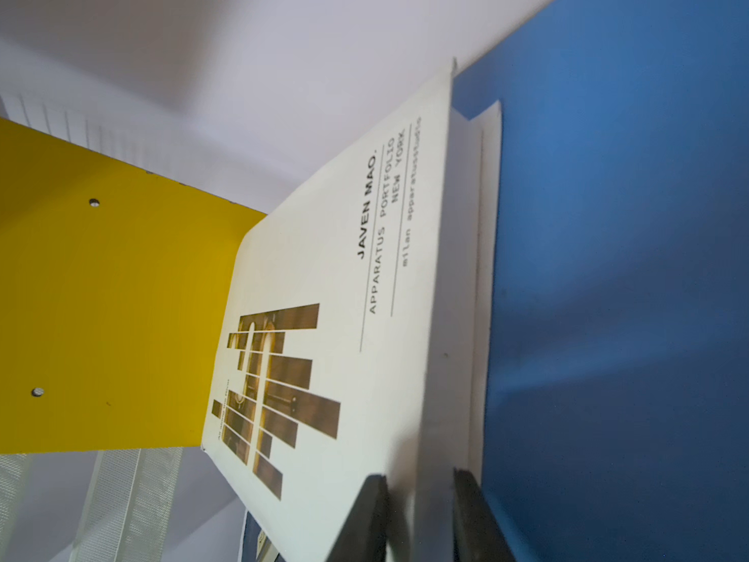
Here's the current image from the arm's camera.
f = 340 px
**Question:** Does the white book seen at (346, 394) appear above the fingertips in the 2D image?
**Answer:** Yep

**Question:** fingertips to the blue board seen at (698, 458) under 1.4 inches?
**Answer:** Nope

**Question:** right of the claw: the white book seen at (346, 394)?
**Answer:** Nope

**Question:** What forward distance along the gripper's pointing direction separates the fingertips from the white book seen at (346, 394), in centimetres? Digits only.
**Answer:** 3.3

